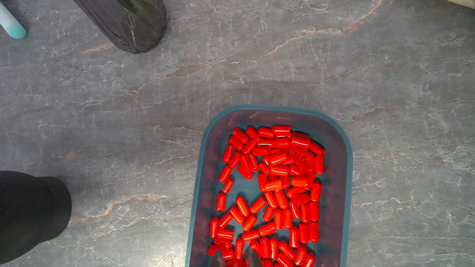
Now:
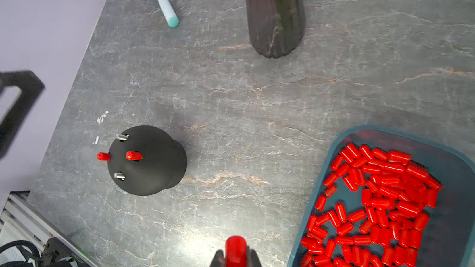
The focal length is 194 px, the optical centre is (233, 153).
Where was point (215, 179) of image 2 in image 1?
[108, 209]
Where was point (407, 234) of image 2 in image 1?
[305, 208]
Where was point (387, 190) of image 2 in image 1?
[277, 169]
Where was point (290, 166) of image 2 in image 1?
[185, 170]
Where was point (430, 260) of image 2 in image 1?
[327, 231]
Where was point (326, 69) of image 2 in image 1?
[199, 53]
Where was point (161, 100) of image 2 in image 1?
[24, 131]
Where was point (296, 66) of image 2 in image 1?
[169, 56]
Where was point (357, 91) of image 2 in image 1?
[234, 70]
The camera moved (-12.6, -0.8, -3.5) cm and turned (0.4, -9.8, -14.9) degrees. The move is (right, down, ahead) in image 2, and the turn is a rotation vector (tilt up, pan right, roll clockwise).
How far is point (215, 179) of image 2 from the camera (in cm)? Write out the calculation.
In image 1: (108, 209)
Lens distortion: small
Without the rotation = (108, 209) rotated by (-0.4, 9.8, 14.9) degrees = (141, 178)
Parallax in x = 141 − 215 = -74 px
Pixels from centre = 141 − 233 = -92 px
Depth = (focal length × move right − pixels from centre × move ahead) ÷ parallax = (194 × (-12.6) − (-92) × (-3.5)) ÷ (-74) = (-2444.4 − 322) ÷ (-74) = -2766.4 ÷ (-74) = 37.4 cm
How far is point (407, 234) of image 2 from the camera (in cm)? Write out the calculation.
In image 1: (305, 208)
Lens distortion: small, but non-square pixels can throw off triangulation
Estimated depth ≈ 26.7 cm
